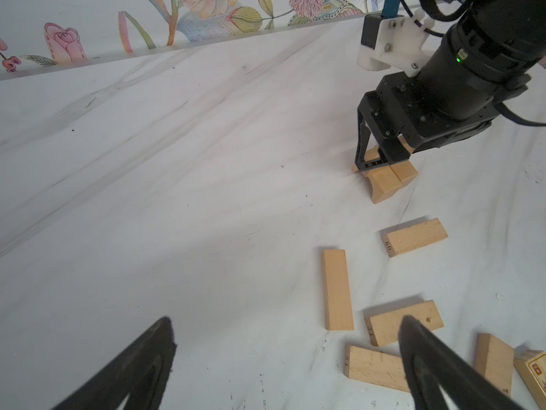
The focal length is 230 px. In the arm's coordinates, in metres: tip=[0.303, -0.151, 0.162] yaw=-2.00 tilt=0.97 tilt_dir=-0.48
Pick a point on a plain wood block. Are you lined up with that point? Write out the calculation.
Plain wood block: pixel (375, 368)
Spot straight below the gripper: (272, 333)
Gap right in the picture ~ 0.096 m
Gap up in the picture ~ -0.027 m
Picture right, in the arm's axes = (cos(yaw), sin(yaw)) = (cos(-2.00), sin(-2.00)) = (-0.416, -0.909)
Picture up, in the arm's axes = (-sin(yaw), cos(yaw)) = (0.909, -0.416)
Move = gap right * picture right + gap up * picture up = 0.096 * (-0.416, -0.909) + (-0.027) * (0.909, -0.416) = (-0.064, -0.076) m
Target = tip + move = (0.303, -0.151) + (-0.064, -0.076) = (0.239, -0.227) m
Length of the move = sqrt((-0.064)**2 + (-0.076)**2) = 0.099 m
Lined up (within 0.02 m)? 0.099 >= 0.02, so no
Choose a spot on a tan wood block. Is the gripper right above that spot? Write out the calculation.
Tan wood block: pixel (428, 232)
Spot straight below the gripper: (272, 333)
Gap right in the picture ~ 0.186 m
Gap up in the picture ~ 0.099 m
Picture right, in the arm's axes = (cos(yaw), sin(yaw)) = (cos(-2.00), sin(-2.00)) = (-0.416, -0.909)
Picture up, in the arm's axes = (-sin(yaw), cos(yaw)) = (0.909, -0.416)
Move = gap right * picture right + gap up * picture up = 0.186 * (-0.416, -0.909) + 0.099 * (0.909, -0.416) = (0.013, -0.210) m
Target = tip + move = (0.303, -0.151) + (0.013, -0.210) = (0.316, -0.361) m
Length of the move = sqrt(0.013**2 + (-0.210)**2) = 0.210 m
Lined up (within 0.02 m)? 0.210 >= 0.02, so no
